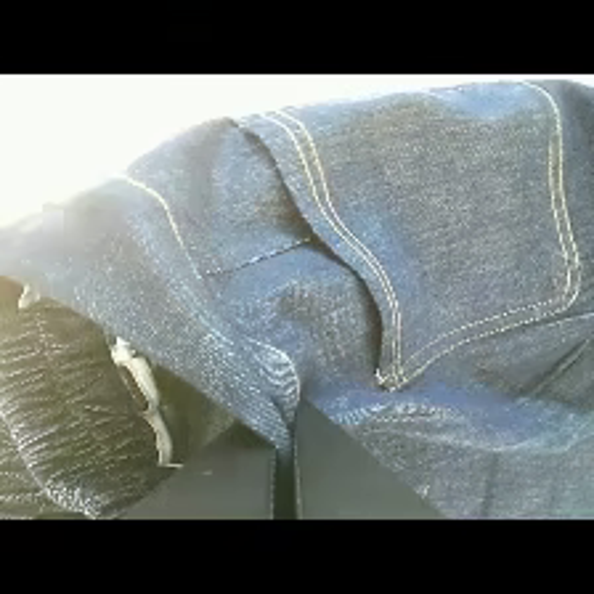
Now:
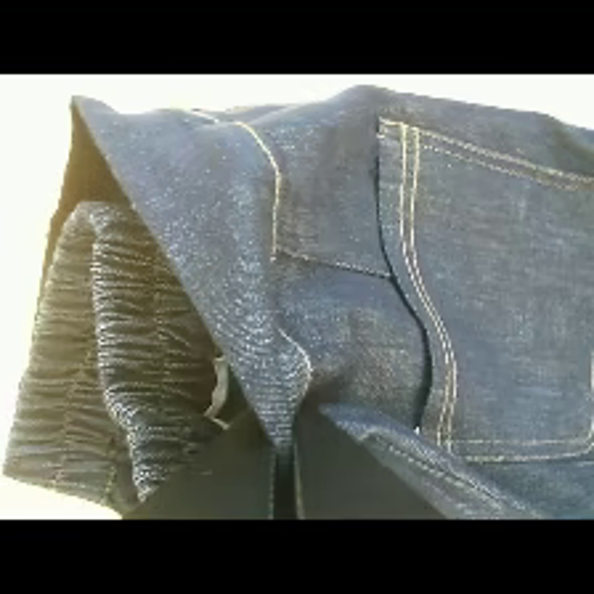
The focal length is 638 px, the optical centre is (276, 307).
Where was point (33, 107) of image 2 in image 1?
out of view
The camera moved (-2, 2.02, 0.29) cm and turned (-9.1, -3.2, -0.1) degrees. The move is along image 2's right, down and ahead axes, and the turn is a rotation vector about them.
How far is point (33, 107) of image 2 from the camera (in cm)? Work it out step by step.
Same point in image 1: out of view, so can't triangulate
Depth ≈ 24.9 cm
